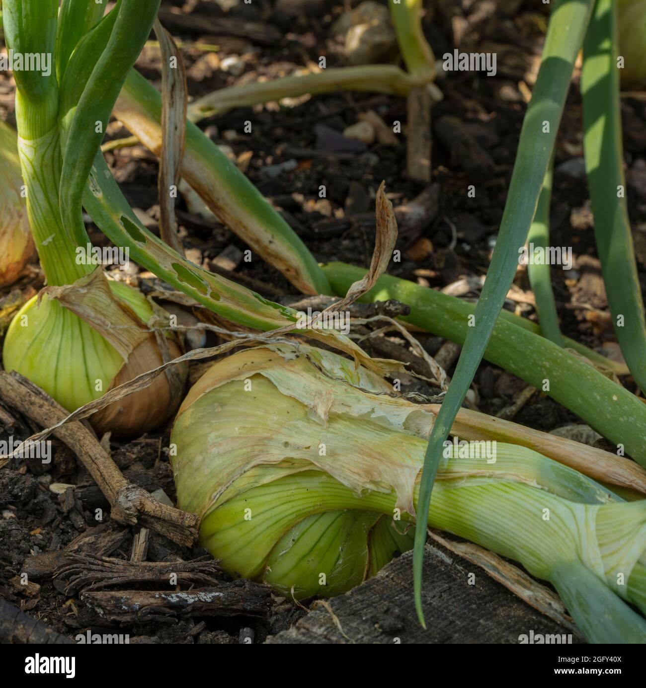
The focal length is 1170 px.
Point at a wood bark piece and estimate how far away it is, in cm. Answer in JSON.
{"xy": [440, 605], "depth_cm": 40.9}
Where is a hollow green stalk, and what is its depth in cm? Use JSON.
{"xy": [310, 85], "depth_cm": 71.0}
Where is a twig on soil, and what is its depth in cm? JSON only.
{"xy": [182, 602], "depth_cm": 41.9}
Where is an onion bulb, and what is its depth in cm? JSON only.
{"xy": [93, 355], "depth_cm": 48.2}
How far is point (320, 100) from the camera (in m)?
0.758
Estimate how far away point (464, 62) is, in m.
0.794
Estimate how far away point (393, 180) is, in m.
0.698
